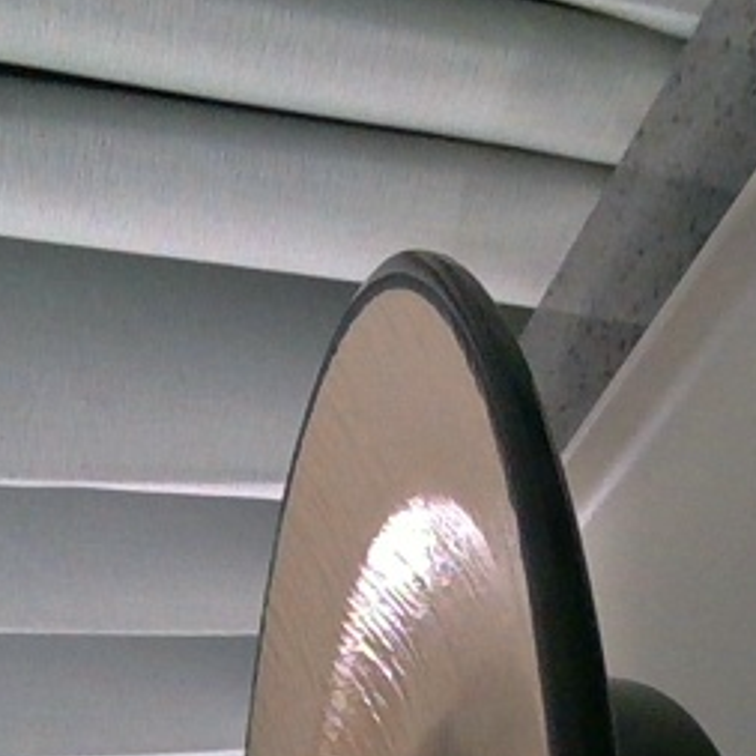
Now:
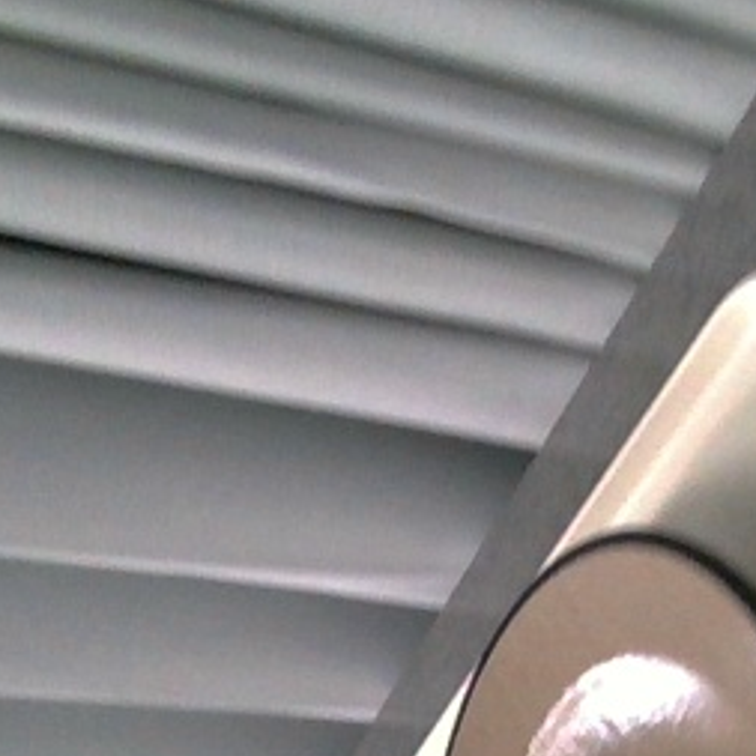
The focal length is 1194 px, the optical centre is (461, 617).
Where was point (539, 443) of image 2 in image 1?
[533, 304]
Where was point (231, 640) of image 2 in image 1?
[166, 554]
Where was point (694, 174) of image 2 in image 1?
out of view
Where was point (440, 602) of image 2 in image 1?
hidden
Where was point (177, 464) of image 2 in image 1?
[41, 346]
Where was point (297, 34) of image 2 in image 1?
out of view
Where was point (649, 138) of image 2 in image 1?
out of view
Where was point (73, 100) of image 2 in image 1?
out of view
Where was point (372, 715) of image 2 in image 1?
hidden
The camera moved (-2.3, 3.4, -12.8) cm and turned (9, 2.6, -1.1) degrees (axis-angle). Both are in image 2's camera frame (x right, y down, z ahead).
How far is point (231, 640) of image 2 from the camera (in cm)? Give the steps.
In image 1: (166, 554)
Lens distortion: small
With the camera's turn undone = (166, 554) rotated by (-9, -2.6, 1.1) degrees = (106, 736)
Shift in x = 106 − 231 = -125 px
Pixels from centre = 106 − 461 = -355 px
Depth = (focal length × move right − pixels from centre × move ahead) ÷ shift = (1194 × (-2.3) − (-355) × (-12.8)) ÷ (-125) = (-2746.2 − 4544) ÷ (-125) = -7290.2 ÷ (-125) = 58.3 cm
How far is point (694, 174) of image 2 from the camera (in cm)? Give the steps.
In image 1: out of view, so can't triangulate
Depth ≈ 36.9 cm
